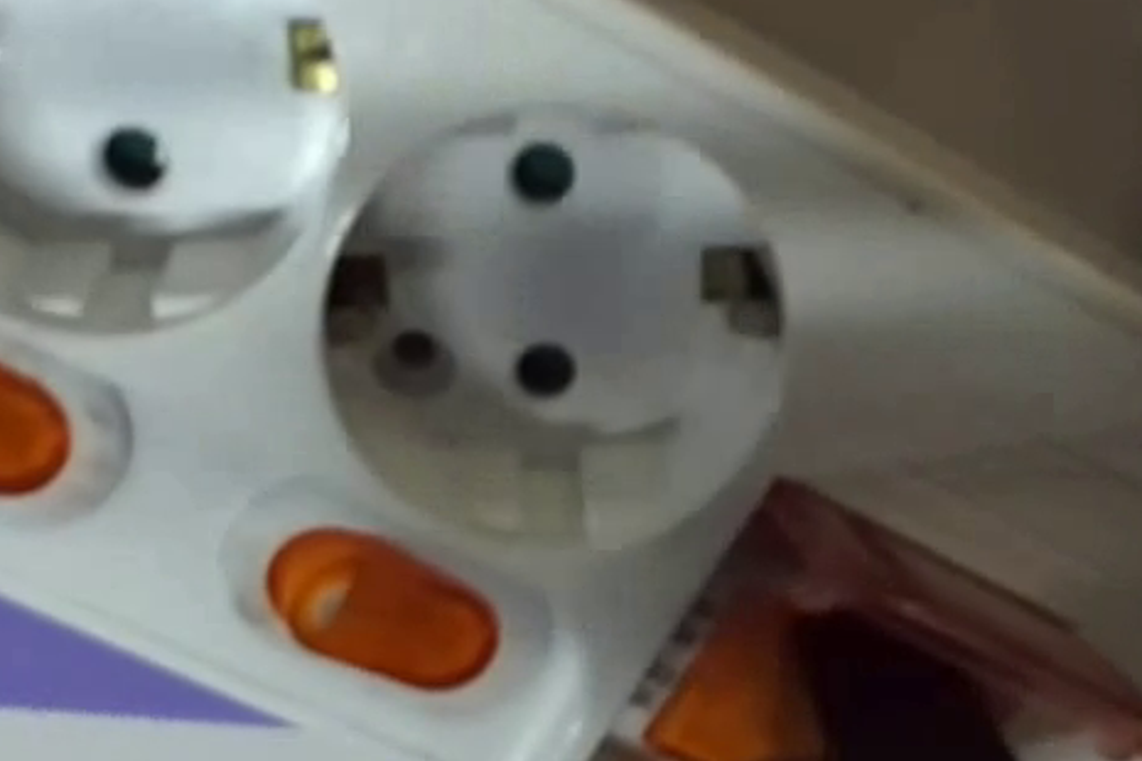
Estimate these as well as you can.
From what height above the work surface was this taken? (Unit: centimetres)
Approximately 19 centimetres.
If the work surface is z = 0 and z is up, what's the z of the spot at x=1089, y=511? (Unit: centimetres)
Approximately 4 centimetres.
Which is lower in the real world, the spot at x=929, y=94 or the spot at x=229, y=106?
The spot at x=929, y=94.
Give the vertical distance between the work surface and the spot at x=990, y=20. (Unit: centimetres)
Approximately 0 centimetres.
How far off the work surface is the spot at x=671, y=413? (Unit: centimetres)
Approximately 3 centimetres.
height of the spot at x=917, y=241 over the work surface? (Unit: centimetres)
Approximately 4 centimetres.
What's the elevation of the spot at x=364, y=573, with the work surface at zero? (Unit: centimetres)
Approximately 4 centimetres.
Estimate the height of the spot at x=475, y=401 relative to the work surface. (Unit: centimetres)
Approximately 3 centimetres.
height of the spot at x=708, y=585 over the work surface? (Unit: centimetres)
Approximately 4 centimetres.
